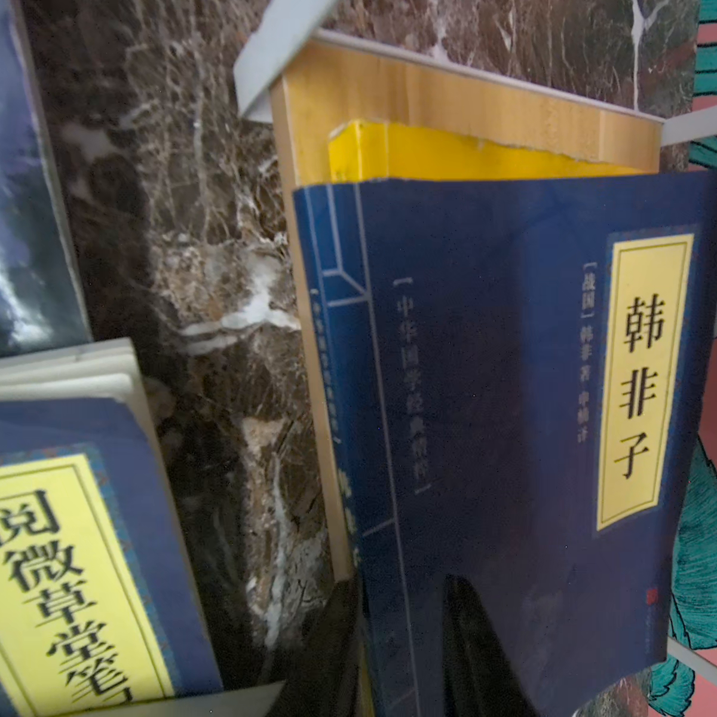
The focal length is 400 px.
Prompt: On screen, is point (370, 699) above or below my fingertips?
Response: Below.

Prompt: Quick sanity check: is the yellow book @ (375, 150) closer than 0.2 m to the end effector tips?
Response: Yep.

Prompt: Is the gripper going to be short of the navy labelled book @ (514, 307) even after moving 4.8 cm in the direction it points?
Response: Nope.

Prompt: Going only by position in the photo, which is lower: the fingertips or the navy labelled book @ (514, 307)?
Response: The fingertips.

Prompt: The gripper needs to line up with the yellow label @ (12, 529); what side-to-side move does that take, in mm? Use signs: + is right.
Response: -79

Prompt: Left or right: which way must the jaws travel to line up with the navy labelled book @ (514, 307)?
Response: right

